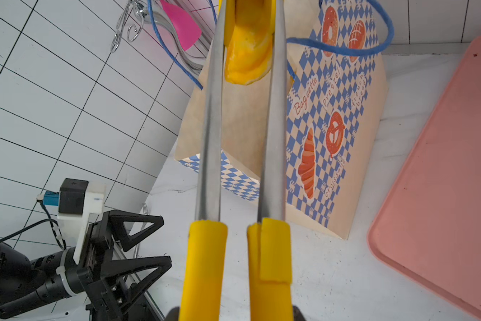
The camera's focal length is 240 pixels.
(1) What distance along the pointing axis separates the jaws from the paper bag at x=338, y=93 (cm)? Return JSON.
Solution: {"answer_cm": 25.6}
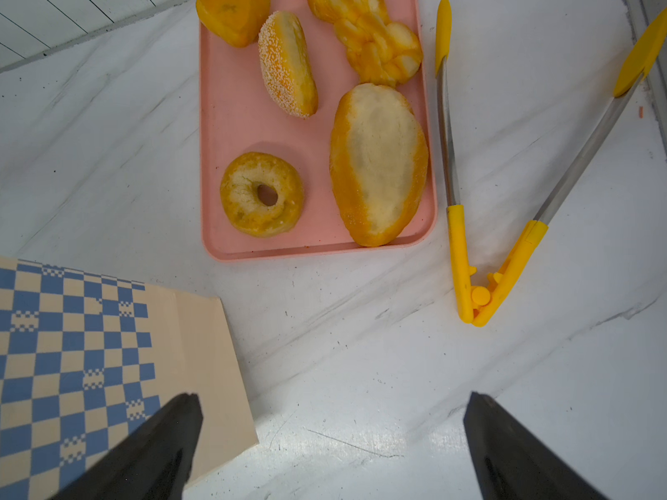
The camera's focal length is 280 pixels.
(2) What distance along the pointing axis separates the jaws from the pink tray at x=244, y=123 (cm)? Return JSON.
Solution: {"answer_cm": 31.1}
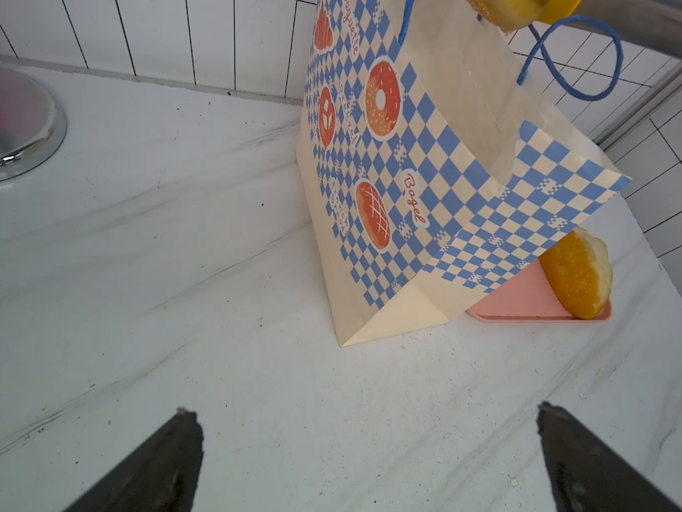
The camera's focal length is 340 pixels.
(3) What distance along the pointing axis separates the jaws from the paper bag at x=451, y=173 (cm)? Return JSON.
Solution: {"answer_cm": 10.5}
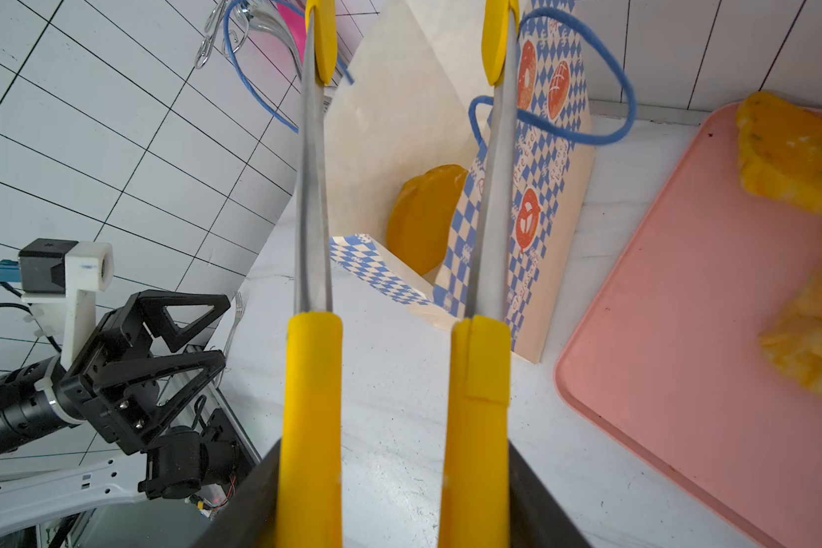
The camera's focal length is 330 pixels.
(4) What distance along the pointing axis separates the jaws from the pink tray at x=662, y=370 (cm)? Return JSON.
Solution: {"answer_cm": 20.4}
